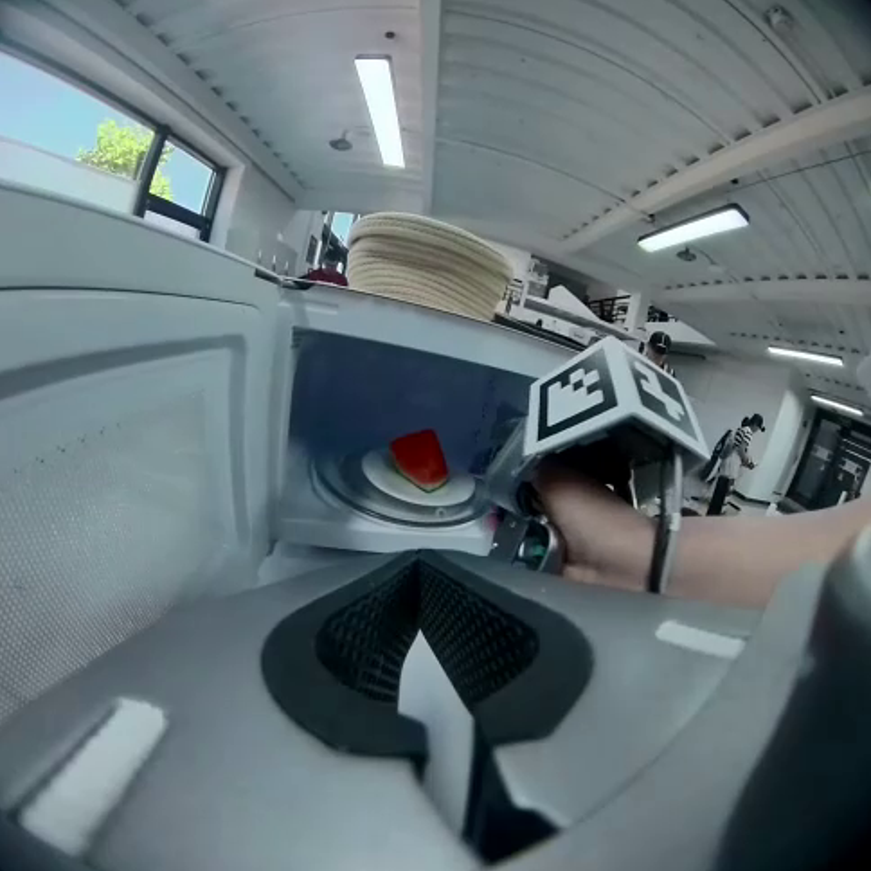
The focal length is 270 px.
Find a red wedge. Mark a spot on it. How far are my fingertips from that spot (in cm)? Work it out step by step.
Where the fingertips would meet: at (440, 547), depth ≈ 11.0 cm
Red wedge: at (420, 456), depth ≈ 34.9 cm
Forward = object depth − fingertip depth = 34.9 − 11.0 = 23.9 cm
Right of the fingertips ≈ -1.0 cm
Down from the fingertips ≈ -1.0 cm
Straight-line distance = √(forward² + right² + down²) = √(23.9² + (-1.0)² + (-1.0)²) = 23.9 cm
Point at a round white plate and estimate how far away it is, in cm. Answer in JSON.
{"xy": [450, 493], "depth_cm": 33.7}
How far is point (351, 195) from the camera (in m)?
3.053
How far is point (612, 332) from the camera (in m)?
3.312
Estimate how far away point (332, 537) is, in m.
0.255
